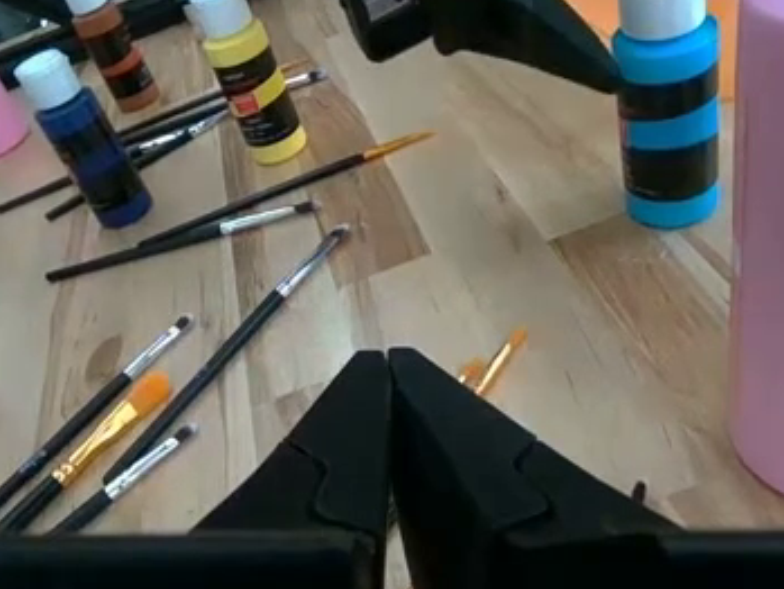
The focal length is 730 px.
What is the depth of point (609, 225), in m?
0.29
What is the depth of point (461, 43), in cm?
28.2
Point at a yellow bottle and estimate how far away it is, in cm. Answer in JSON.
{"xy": [239, 48], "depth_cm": 36.9}
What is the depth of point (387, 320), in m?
0.29
